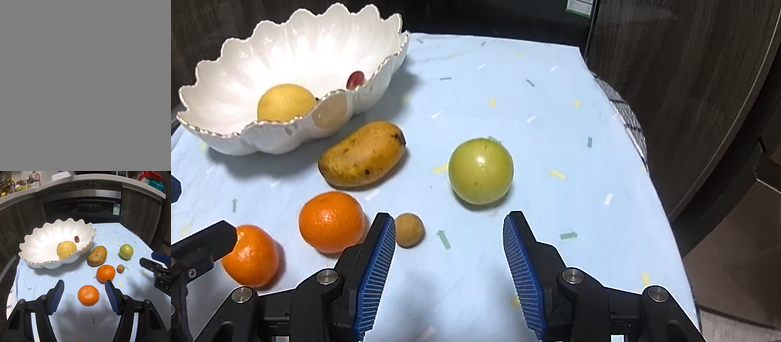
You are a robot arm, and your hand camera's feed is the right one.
Judging by the image, how wide do you think the green apple at 480,171 is?
0.046 meters
Checking: how far is the mango at 363,160 from my camera right now?
0.223 meters
Of the white scalloped bowl at 216,94 and the small brown longan at 409,230, which one is farther from the camera?
the white scalloped bowl
I'd like to know the distance between the mango at 363,160 and the green apple at 480,171.
0.090 meters
